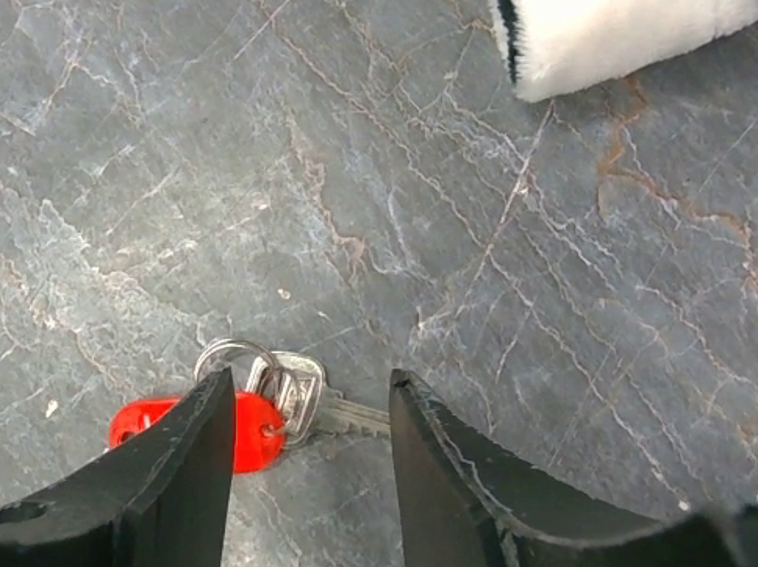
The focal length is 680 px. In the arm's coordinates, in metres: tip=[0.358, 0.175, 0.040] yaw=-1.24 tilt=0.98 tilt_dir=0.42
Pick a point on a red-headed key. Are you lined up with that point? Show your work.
Red-headed key: pixel (260, 439)
Spot straight below the gripper: (326, 381)
Offset right in the picture ~ -0.017 m
Offset up in the picture ~ -0.014 m
Picture right, in the arm's axes = (cos(yaw), sin(yaw)) = (cos(-1.24), sin(-1.24)) = (0.325, -0.946)
Picture up, in the arm's axes = (-sin(yaw), cos(yaw)) = (0.946, 0.325)
Move = offset right * picture right + offset up * picture up = -0.017 * (0.325, -0.946) + (-0.014) * (0.946, 0.325) = (-0.019, 0.012) m
New position = tip + move = (0.358, 0.175) + (-0.019, 0.012) = (0.339, 0.187) m
Distance to move = sqrt((-0.019)**2 + 0.012**2) = 0.022 m
Lined up (within 0.02 m)? 0.022 >= 0.02, so no
